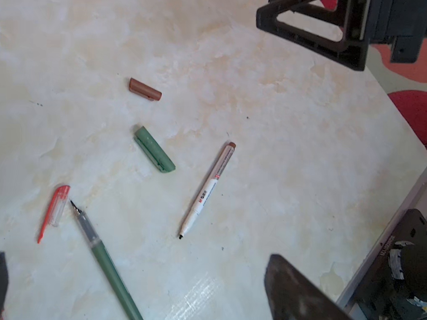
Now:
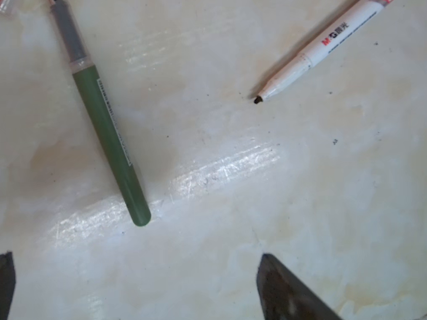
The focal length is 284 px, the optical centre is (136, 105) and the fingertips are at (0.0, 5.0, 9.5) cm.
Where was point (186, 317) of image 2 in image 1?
out of view
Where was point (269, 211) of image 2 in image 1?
[205, 301]
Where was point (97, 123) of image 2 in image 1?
[107, 273]
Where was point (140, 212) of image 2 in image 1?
out of view
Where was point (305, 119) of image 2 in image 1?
[205, 240]
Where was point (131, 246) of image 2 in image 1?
out of view
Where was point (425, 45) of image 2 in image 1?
[242, 190]
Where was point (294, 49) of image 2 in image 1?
[189, 207]
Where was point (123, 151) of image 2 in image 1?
[124, 285]
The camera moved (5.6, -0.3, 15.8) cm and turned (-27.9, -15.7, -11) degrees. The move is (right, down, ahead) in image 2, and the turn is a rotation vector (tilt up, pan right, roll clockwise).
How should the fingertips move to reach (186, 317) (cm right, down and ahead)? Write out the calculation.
In image 1: out of view, so can't triangulate
Estimated depth ≈ 16.3 cm
Right of the camera ≈ 2.9 cm
Down from the camera ≈ 11.4 cm
Offset = (right, down, depth) − fingertips = (2.9, 11.4, 16.3) − (0.0, 5.0, 9.5) = (2.9, 6.4, 6.8) cm
If I closed now, would that point be between the fingertips? no
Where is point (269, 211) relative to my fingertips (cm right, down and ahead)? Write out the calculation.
In image 1: (205, 301)
Lens distortion: small, but non-square pixels can throw off triangulation
Estimated depth ≈ 16.1 cm
Right of the camera ≈ 7.6 cm
Down from the camera ≈ 5.6 cm
Offset = (right, down, depth) − fingertips = (7.6, 5.6, 16.1) − (0.0, 5.0, 9.5) = (7.6, 0.6, 6.6) cm
If I closed now, would that point be between the fingertips? no
